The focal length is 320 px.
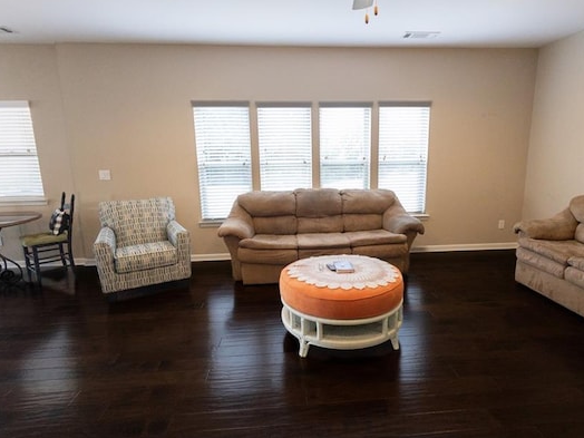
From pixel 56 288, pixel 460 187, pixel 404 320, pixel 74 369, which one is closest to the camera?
pixel 74 369

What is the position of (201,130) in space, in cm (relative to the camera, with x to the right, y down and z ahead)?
(-117, -114, 421)

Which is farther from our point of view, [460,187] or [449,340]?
[460,187]

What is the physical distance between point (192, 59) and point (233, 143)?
3.60ft

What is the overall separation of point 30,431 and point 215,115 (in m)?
3.44

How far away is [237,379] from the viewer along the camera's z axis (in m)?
2.13

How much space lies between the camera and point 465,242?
4517 mm

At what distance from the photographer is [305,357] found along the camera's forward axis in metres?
2.31

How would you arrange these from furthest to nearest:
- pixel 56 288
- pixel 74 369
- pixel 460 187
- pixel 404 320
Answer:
pixel 460 187 > pixel 56 288 > pixel 404 320 > pixel 74 369

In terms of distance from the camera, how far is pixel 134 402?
77.9 inches

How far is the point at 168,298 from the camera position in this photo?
336cm

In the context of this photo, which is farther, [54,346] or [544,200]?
[544,200]

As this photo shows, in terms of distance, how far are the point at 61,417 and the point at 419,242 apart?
4.17m

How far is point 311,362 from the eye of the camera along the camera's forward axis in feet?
7.38

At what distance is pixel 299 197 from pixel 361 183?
3.18ft

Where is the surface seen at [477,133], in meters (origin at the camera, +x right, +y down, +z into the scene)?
(2.55, -1.17, 4.22)

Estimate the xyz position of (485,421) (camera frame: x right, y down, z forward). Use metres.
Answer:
(1.06, 1.11, 1.71)

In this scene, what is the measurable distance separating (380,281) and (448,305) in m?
1.11

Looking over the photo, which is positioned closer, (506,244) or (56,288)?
(56,288)

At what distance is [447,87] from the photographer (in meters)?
4.11

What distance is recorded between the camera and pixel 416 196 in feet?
14.6

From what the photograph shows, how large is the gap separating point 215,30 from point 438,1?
222 centimetres

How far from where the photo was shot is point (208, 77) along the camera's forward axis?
4033mm
